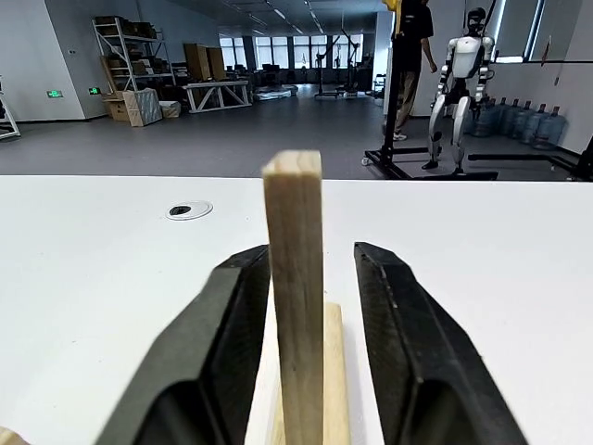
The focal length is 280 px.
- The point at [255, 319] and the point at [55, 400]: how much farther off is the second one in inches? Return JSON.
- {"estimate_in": 3.3}
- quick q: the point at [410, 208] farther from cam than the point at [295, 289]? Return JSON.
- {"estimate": true}
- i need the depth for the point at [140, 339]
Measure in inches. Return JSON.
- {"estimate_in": 8.0}
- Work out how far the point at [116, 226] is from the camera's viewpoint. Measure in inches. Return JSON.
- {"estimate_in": 13.8}
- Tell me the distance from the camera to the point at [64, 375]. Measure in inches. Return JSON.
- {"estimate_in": 7.1}
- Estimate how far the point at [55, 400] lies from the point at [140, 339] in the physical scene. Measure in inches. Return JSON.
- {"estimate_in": 2.1}
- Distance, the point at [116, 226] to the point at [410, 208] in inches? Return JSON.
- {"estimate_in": 14.9}
